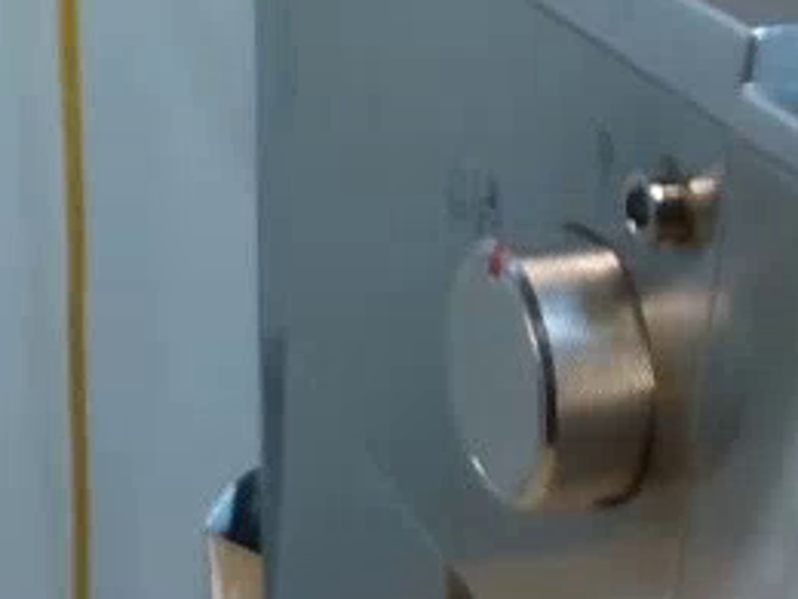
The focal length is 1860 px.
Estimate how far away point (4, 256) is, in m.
1.110
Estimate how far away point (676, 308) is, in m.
0.234
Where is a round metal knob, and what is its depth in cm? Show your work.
Position in the image: (550, 342)
Opposite edges: (543, 252), (562, 509)
Apparent span = sqrt((562 - 543)^2 + (509 - 252)^2) = 258 px
Actual span ≈ 3.5 cm
Distance = focal length * actual span / apparent span = 1860 * 3.5 / 258 = 25.2 cm
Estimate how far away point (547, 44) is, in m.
0.263
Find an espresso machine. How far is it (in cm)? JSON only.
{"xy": [692, 66], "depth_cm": 22.5}
